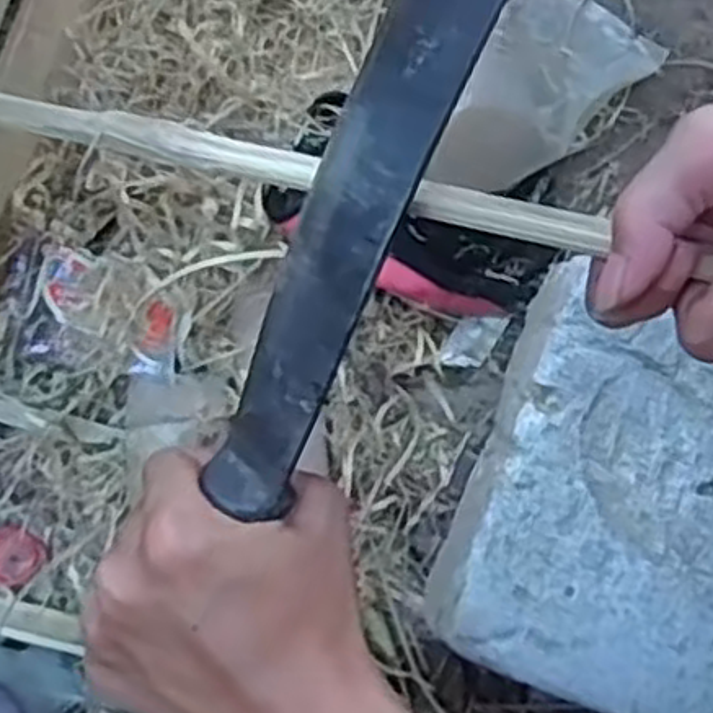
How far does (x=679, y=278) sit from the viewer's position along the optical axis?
0.999 ft

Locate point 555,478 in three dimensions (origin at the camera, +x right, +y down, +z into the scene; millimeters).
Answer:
(91, 55, 476)

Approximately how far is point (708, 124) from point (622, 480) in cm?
23.1

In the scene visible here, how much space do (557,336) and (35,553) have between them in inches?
12.86

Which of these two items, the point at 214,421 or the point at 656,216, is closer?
the point at 656,216

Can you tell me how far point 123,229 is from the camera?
0.578 m

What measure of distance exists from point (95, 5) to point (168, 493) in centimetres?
34.0

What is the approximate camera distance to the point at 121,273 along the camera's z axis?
575 mm

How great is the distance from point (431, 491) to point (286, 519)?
0.722 ft

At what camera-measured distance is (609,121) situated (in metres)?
0.597

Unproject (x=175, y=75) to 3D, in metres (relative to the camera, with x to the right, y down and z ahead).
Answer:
(-0.102, -0.158, 0.573)

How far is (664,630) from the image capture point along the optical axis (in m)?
0.472

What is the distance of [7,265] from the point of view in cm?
58.0

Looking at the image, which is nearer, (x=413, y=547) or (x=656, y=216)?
(x=656, y=216)

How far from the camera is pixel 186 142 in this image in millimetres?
352

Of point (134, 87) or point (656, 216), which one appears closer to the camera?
point (656, 216)

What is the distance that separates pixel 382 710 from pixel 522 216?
169 mm

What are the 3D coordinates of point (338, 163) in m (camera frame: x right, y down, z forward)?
(-0.006, -0.062, 0.326)

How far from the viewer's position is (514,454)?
478 mm

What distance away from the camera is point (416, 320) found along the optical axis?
1.898 feet

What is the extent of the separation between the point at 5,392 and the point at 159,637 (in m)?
0.274
